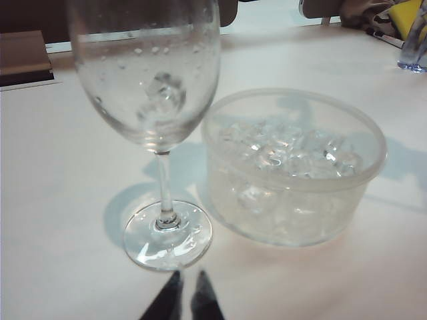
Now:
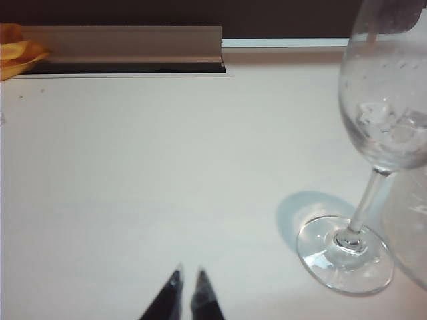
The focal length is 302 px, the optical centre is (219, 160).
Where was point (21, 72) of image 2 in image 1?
out of view
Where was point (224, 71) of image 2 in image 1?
[52, 78]
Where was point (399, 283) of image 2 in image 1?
[218, 244]
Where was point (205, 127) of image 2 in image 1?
[26, 143]
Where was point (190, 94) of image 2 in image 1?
[8, 110]
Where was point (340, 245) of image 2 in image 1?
[160, 227]
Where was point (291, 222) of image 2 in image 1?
[119, 219]
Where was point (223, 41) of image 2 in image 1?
[47, 46]
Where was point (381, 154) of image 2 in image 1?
[137, 136]
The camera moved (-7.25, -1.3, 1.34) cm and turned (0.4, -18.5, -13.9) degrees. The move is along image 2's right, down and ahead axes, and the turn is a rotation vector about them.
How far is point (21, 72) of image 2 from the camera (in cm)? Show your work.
In image 1: out of view, so can't triangulate
Estimated depth ~ 50.6 cm
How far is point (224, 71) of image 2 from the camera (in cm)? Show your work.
In image 1: (52, 78)
Lens distortion: small
With the camera's turn undone = (52, 78) rotated by (-0.4, 18.5, 13.9) degrees = (184, 66)
Parallax in x = 184 - 224 = -40 px
Pixels from centre = 184 - 219 = -35 px
Depth = (focal length * move right - pixels from centre * move ahead) / parallax = (302 * (-7.25) - (-35) * 1.34) / (-40) = (-2189.5 - (-46.9)) / (-40) = -2142.6 / (-40) = 53.6 cm
